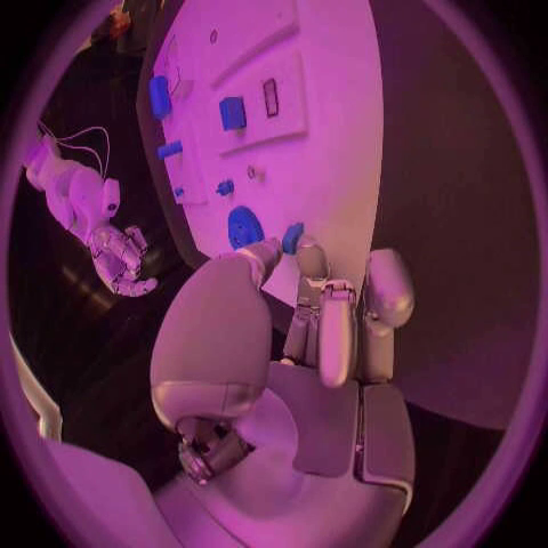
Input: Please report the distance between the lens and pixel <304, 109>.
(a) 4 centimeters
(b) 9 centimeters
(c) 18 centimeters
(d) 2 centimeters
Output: (b) 9 centimeters
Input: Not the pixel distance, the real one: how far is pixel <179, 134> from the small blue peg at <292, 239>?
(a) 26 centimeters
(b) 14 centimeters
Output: (a) 26 centimeters
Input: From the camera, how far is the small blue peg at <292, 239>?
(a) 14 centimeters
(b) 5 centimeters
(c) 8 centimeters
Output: (a) 14 centimeters
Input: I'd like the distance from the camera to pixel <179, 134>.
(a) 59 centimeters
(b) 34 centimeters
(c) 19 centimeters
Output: (c) 19 centimeters
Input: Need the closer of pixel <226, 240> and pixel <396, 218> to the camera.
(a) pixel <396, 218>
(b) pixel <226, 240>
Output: (a) pixel <396, 218>
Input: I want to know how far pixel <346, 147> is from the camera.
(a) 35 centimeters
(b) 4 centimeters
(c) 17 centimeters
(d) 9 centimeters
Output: (d) 9 centimeters
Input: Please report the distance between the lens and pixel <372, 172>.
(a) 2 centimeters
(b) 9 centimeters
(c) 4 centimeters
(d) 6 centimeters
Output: (b) 9 centimeters
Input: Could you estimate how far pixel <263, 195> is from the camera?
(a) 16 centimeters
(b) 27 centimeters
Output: (a) 16 centimeters
